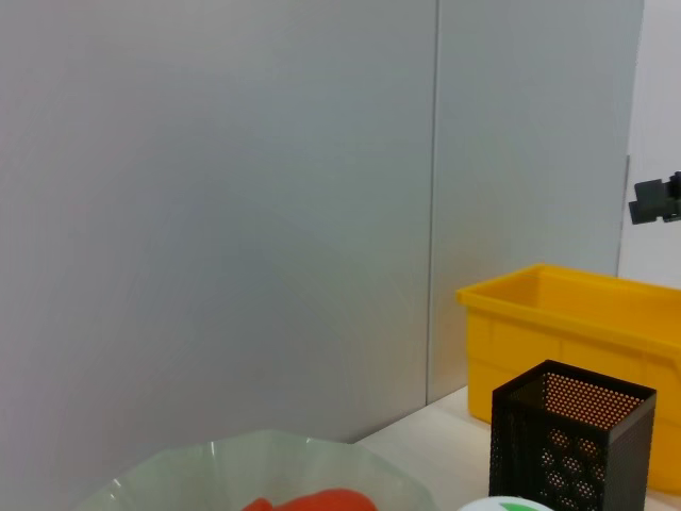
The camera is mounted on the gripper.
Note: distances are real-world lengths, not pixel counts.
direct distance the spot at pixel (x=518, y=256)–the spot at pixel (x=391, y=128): 25.2 cm
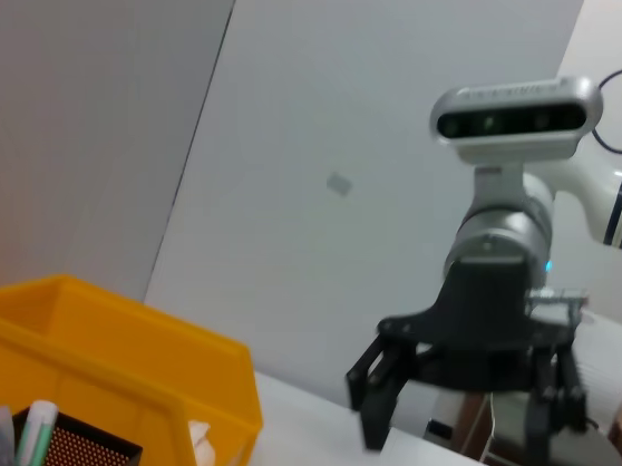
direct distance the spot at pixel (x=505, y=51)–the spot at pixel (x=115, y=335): 58.0 cm
